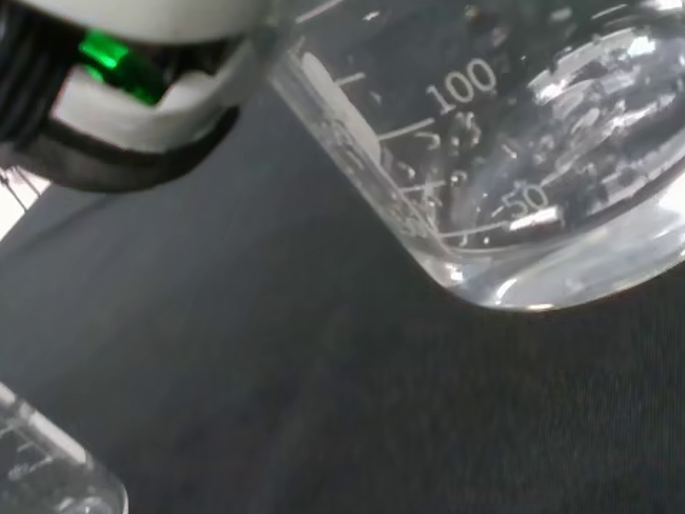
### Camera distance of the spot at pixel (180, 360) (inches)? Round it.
Maybe 13 inches.

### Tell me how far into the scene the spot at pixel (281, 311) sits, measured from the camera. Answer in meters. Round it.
It's 0.30 meters away.

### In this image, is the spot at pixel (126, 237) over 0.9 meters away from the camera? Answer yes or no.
No.

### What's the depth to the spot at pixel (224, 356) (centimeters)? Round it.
Close to 30 centimeters.

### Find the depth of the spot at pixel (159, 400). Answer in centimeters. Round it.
Its depth is about 31 centimeters.

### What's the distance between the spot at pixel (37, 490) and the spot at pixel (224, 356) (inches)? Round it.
It's about 3 inches.

